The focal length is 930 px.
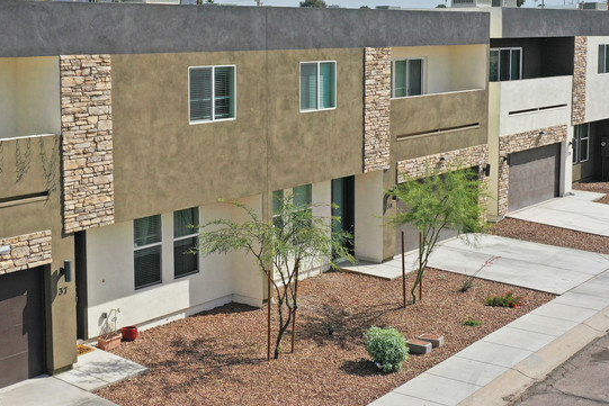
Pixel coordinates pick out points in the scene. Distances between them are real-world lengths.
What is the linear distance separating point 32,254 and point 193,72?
16.0 ft

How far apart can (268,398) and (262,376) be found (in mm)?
980

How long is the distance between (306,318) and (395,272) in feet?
14.3

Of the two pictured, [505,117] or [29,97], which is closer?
[29,97]

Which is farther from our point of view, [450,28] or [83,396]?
[450,28]

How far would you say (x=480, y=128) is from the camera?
27317mm

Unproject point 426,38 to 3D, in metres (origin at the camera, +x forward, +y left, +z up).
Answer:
(24.63, -3.20, 4.35)

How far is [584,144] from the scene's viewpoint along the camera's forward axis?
119 feet

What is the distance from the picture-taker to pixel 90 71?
15.7 metres

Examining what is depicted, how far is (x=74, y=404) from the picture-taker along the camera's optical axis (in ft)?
48.7

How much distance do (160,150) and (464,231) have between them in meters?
7.97

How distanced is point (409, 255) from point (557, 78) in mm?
10036

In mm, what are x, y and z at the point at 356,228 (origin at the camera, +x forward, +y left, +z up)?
(24517, -1338, -668)

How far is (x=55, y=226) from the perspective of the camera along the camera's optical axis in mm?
15533

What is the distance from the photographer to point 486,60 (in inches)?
1070

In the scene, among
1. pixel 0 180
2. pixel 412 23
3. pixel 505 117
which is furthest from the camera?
pixel 505 117

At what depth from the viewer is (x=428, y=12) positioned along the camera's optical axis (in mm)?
24500

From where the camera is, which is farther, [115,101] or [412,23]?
[412,23]

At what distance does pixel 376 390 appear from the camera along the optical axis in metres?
16.0

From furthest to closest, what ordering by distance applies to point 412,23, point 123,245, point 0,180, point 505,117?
point 505,117 → point 412,23 → point 123,245 → point 0,180

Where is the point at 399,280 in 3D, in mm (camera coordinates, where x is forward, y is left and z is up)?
(22774, -2262, -1864)

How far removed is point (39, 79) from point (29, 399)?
5.36 m

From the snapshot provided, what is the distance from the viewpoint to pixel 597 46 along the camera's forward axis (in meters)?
33.5
